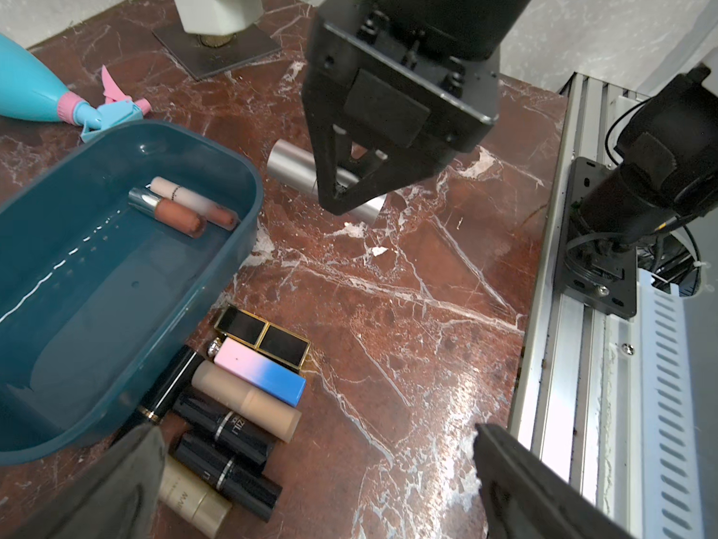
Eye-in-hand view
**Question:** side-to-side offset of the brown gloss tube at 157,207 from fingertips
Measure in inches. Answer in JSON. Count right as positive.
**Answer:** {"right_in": -5.9}

